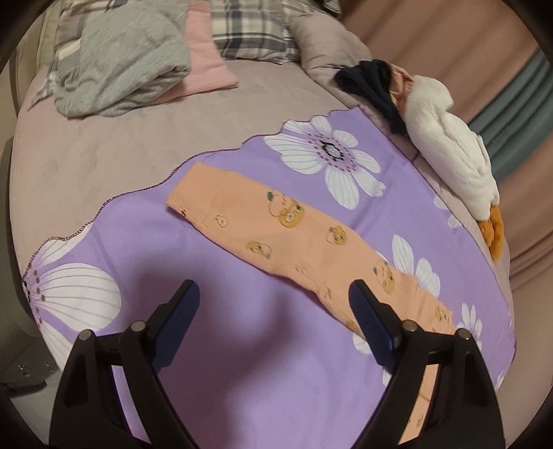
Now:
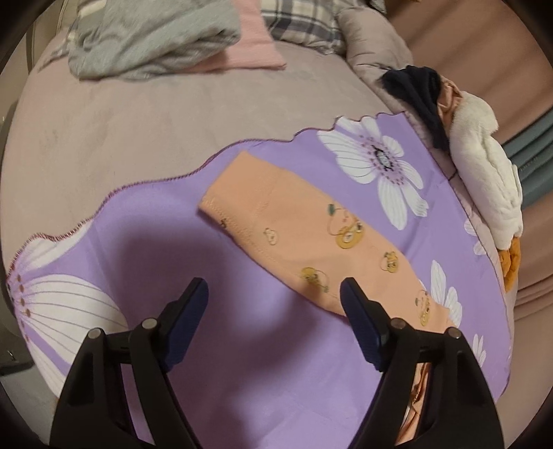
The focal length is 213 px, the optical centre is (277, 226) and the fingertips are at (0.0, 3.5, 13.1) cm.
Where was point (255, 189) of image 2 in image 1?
[207, 187]
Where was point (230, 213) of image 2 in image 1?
[187, 206]
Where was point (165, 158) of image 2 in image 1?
[141, 174]
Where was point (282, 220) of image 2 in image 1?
[229, 208]
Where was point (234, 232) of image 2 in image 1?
[191, 219]
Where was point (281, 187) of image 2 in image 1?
[226, 183]
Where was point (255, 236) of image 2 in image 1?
[209, 221]
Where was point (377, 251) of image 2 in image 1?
[322, 227]
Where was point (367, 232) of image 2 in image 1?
[308, 211]
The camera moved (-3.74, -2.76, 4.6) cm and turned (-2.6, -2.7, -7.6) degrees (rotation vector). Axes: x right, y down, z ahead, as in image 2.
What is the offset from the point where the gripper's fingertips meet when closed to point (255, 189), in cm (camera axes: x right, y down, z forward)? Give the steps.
Same point in image 1: (207, 187)
Lens distortion: too large to triangulate
Depth by eye ≈ 15.3 cm
Right of the camera = (x - centre x) × depth / focal length = (255 - 277) × 15.3 / 213 = -1.6 cm
Down from the camera = (y - centre y) × depth / focal length = (189 - 226) × 15.3 / 213 = -2.7 cm
Offset = (right, down, depth) - fingertips = (-1.6, -2.7, 15.3) - (0.0, 3.5, 13.1) = (-1.6, -6.2, 2.2) cm
Would closing now pinch that exact spot? no
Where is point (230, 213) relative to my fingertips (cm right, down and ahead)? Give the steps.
Same point in image 1: (187, 206)
Lens distortion: too large to triangulate
Depth by eye ≈ 13.6 cm
Right of the camera = (x - centre x) × depth / focal length = (230 - 277) × 13.6 / 213 = -3.0 cm
Down from the camera = (y - centre y) × depth / focal length = (213 - 226) × 13.6 / 213 = -0.8 cm
Offset = (right, down, depth) - fingertips = (-3.0, -0.8, 13.6) - (0.0, 3.5, 13.1) = (-3.0, -4.3, 0.5) cm
Would closing now pinch that exact spot? no
